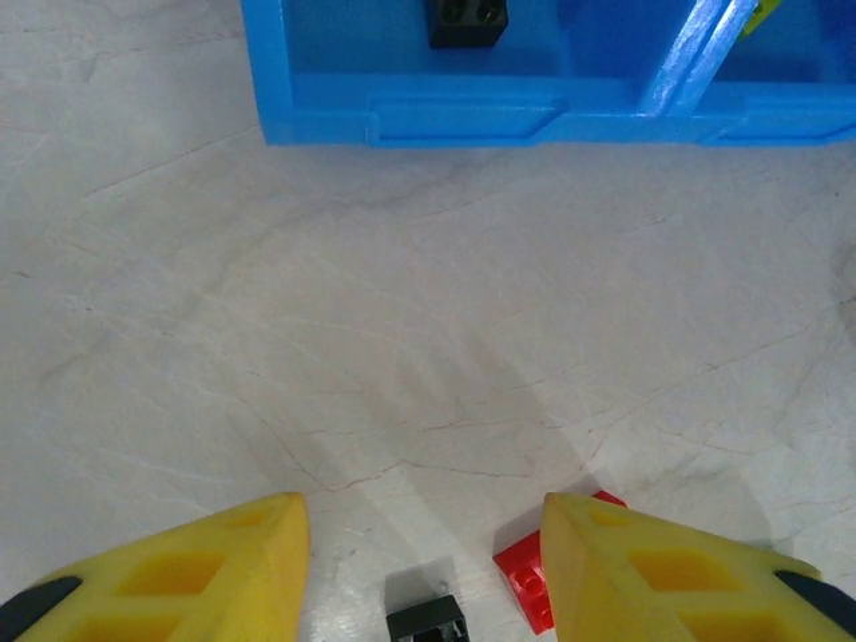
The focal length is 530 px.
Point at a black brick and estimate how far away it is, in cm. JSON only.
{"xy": [428, 622], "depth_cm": 22.0}
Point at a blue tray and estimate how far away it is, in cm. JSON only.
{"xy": [442, 123], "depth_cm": 20.4}
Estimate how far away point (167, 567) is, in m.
0.07
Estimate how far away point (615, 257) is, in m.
0.26
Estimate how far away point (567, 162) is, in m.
0.26
